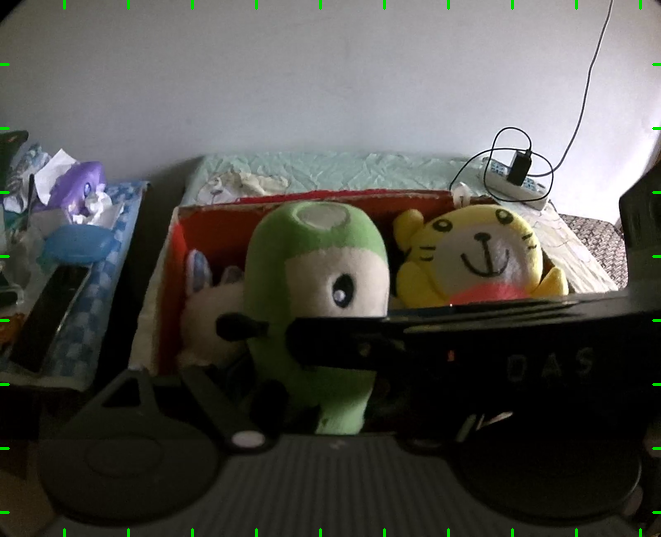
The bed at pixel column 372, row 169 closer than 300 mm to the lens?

no

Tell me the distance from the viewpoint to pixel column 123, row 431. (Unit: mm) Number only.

51

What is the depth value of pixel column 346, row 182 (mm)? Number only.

499

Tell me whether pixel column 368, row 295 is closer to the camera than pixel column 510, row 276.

yes

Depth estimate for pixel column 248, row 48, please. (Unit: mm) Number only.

407

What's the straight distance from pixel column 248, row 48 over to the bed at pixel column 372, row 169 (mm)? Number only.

323

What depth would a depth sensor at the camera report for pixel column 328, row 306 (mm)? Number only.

118

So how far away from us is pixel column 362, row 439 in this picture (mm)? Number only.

60

